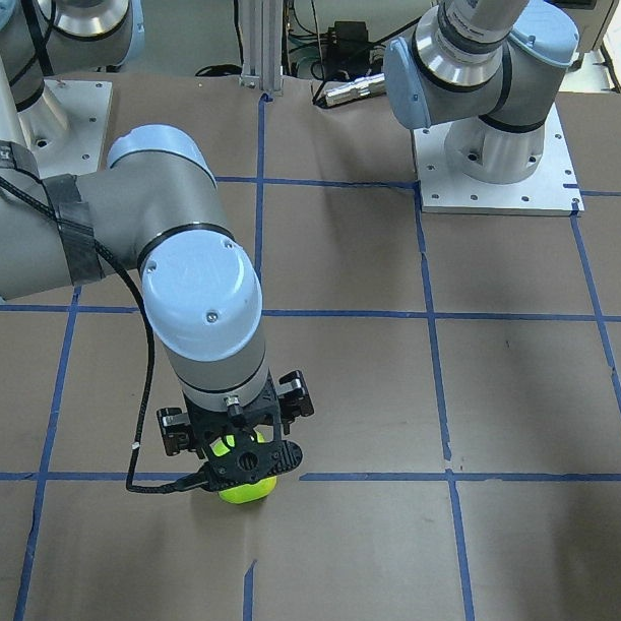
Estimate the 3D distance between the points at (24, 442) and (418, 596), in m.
0.500
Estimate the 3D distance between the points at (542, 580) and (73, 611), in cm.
52.3
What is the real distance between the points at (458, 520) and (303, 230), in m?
0.477
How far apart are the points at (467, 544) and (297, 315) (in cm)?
37.3
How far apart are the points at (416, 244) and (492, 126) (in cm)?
20.3
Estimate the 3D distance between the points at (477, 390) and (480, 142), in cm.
39.7
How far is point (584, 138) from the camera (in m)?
1.168
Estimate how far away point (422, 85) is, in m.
0.898
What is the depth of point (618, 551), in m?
0.829
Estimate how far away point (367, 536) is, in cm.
82.3
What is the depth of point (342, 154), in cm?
112.0
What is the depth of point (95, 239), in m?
0.500
